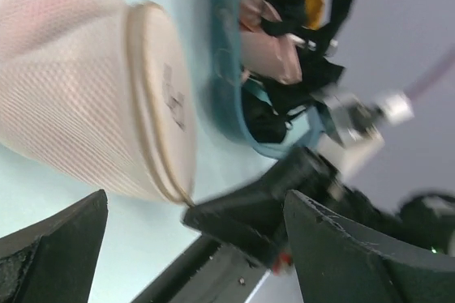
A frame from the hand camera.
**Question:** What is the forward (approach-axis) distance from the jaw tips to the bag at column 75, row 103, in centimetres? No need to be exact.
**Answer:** about 9 centimeters

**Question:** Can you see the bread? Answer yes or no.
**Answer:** no

